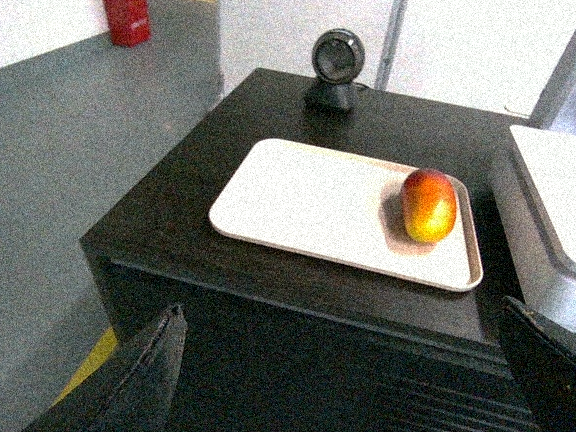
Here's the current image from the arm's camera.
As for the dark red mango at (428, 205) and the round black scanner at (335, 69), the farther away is the round black scanner.
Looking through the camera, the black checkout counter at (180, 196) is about 48 cm away.
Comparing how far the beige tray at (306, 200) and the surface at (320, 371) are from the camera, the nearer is the surface at (320, 371).
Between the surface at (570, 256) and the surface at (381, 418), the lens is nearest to the surface at (570, 256).
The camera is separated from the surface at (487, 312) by 37 cm.
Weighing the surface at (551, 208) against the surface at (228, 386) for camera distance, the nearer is the surface at (551, 208).
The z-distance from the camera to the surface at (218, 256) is 41 cm.
